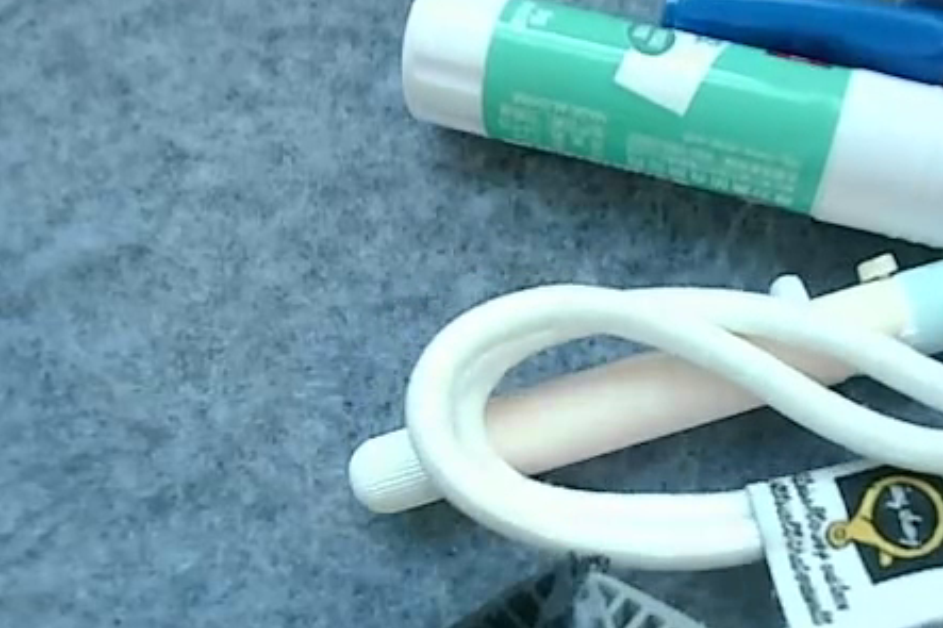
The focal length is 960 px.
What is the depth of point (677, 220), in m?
0.139
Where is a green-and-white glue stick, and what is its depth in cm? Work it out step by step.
Location: (873, 152)
Edges: (687, 183), (719, 40)
Size in the image = √((719 − 687)² + (183 − 40)²) = 147 px
True size ≈ 1.9 cm
Distance = focal length × true size ÷ size in the image = 960 × 1.9 ÷ 147 = 12.4 cm
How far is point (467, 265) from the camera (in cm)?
13.9
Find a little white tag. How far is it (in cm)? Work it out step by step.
Location: (878, 550)
Edges: (870, 466), (911, 626)
Size in the image = √((911 − 870)² + (626 − 466)²) = 165 px
True size ≈ 2.1 cm
Distance = focal length × true size ÷ size in the image = 960 × 2.1 ÷ 165 = 12.2 cm
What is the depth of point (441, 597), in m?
0.133
